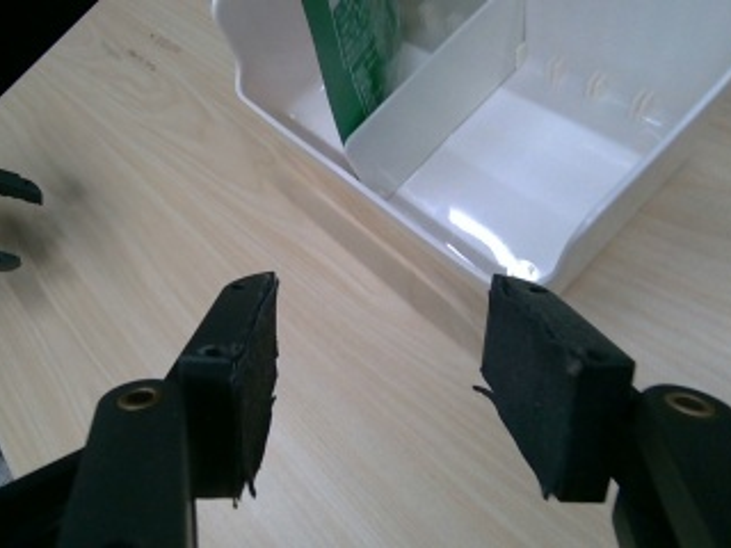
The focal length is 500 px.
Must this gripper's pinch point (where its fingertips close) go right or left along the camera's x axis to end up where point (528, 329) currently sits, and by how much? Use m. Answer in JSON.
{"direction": "right", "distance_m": 0.025}

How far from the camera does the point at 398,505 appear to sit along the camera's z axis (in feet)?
0.744

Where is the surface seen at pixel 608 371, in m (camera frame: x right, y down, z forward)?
(0.033, 0.013, 0.069)

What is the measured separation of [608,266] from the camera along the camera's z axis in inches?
9.59

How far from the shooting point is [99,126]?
0.404 m

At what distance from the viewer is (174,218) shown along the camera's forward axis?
1.103 ft

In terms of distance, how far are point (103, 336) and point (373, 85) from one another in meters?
0.232

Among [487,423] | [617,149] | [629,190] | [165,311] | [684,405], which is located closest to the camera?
[684,405]

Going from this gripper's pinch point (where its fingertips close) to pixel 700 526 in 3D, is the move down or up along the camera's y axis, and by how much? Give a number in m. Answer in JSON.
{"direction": "down", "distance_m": 0.018}

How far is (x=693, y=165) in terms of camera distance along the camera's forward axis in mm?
250

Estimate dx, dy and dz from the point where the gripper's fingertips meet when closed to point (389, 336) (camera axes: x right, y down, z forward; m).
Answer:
(0.011, 0.026, 0.147)

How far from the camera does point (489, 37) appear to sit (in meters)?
0.264

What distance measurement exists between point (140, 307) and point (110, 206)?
0.097m

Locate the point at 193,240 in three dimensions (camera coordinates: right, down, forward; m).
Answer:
(-0.115, -0.022, 0.323)

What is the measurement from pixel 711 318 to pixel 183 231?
0.969 feet

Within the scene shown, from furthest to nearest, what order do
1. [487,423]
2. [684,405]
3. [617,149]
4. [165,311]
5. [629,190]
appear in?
[165,311] → [617,149] → [487,423] → [629,190] → [684,405]

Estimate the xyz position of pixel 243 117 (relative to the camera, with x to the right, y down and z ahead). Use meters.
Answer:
(-0.089, -0.113, 0.354)

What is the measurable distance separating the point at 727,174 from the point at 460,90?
134 mm

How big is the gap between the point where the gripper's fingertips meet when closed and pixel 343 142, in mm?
143

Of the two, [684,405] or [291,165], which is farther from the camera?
[291,165]

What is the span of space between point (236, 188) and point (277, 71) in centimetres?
8.0

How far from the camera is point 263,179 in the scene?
1.069 ft

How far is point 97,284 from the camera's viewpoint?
13.17 inches

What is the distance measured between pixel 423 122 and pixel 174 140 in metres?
0.203

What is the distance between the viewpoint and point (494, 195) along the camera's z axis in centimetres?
27.2

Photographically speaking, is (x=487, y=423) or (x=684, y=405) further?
(x=487, y=423)

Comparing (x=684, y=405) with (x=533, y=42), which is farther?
(x=533, y=42)
